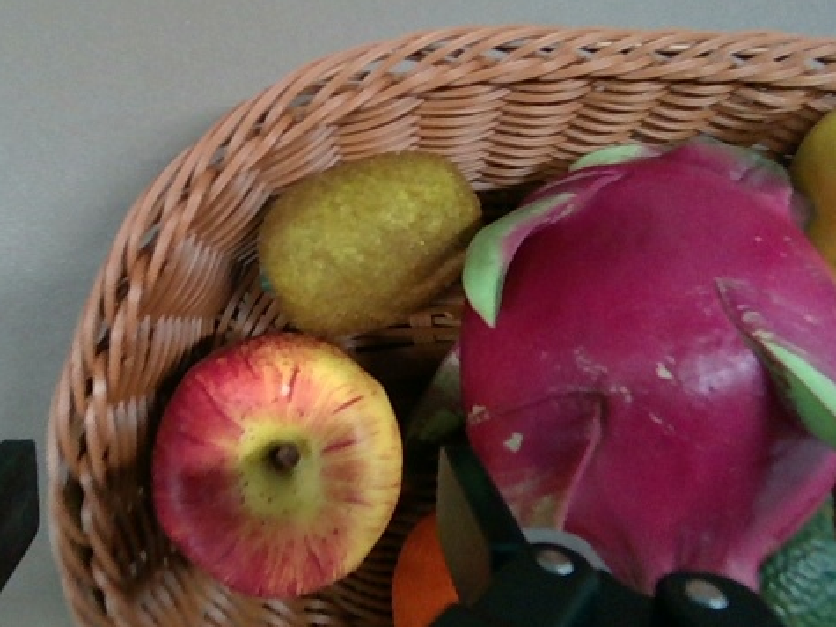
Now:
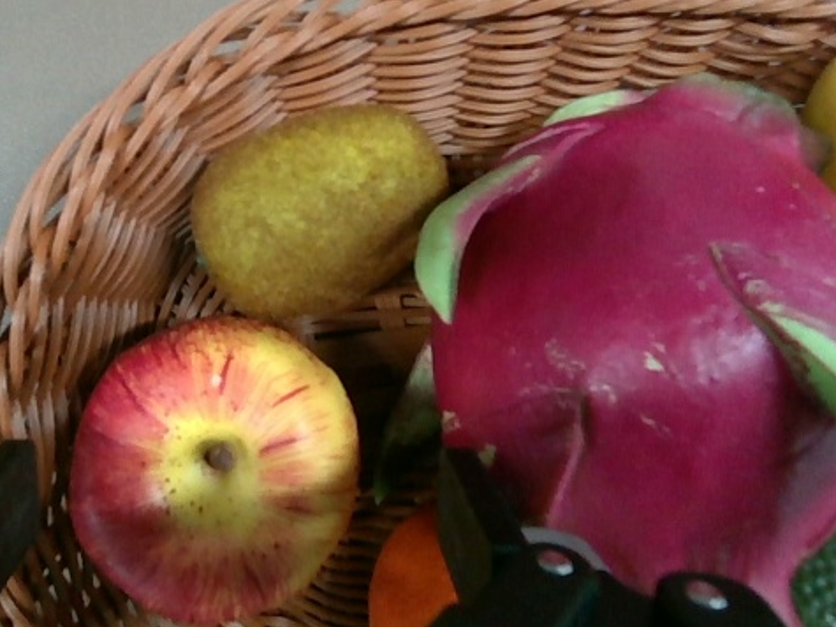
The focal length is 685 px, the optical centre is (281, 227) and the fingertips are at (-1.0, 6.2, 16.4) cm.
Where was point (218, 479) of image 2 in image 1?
[284, 474]
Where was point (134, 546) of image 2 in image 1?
[214, 530]
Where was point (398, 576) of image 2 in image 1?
[416, 566]
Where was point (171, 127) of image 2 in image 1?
[248, 170]
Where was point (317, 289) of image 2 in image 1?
[370, 312]
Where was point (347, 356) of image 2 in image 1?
[384, 367]
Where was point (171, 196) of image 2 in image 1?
[240, 227]
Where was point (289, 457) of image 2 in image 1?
[347, 456]
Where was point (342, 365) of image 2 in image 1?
[381, 375]
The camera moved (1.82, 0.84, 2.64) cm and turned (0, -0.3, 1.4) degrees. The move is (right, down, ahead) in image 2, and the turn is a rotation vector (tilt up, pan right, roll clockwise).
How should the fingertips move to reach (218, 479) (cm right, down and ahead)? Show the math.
In image 1: (284, 474)
Lens distortion: small
With the camera's turn undone = (284, 474) rotated by (0, 0.3, -1.4) degrees = (294, 474)
Parallax in x = 294 − 218 = 76 px
Pixels from centre = 294 − 281 = 13 px
Depth = (focal length × move right − pixels from centre × move ahead) ÷ parallax = (685 × 1.82 − 13 × 2.64) ÷ 76 = (1246.7 − 34.32) ÷ 76 = 1212.38 ÷ 76 = 16.0 cm
Right of the camera = (x − centre x) × depth ÷ focal length = (218 − 281) × 16.0 ÷ 685 = -1.5 cm
Down from the camera = (y − centre y) × depth ÷ focal length = (479 − 227) × 16.0 ÷ 685 = 5.9 cm
From the fingertips = (right, down, depth) − fingertips = (-1.5, 5.9, 16.0) − (-1.0, 6.2, 16.4) = (-0.5, -0.3, -0.4) cm
Would the fingertips close on that exact spot? yes
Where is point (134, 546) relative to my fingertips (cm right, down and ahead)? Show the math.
In image 1: (214, 530)
Lens distortion: small
With the camera's turn undone = (214, 530) rotated by (0, 0.3, -1.4) degrees = (225, 531)
Parallax in x = 225 − 134 = 91 px
Pixels from centre = 225 − 281 = -56 px
Depth = (focal length × move right − pixels from centre × move ahead) ÷ parallax = (685 × 1.82 − (-56) × 2.64) ÷ 91 = (1246.7 − (-147.84)) ÷ 91 = 1394.54 ÷ 91 = 15.3 cm
Right of the camera = (x − centre x) × depth ÷ focal length = (134 − 281) × 15.3 ÷ 685 = -3.3 cm
Down from the camera = (y − centre y) × depth ÷ focal length = (546 − 227) × 15.3 ÷ 685 = 7.1 cm
From the fingertips = (right, down, depth) − fingertips = (-3.3, 7.1, 15.3) − (-1.0, 6.2, 16.4) = (-2.3, 0.9, -1.1) cm
Would the fingertips close on that exact spot? maybe
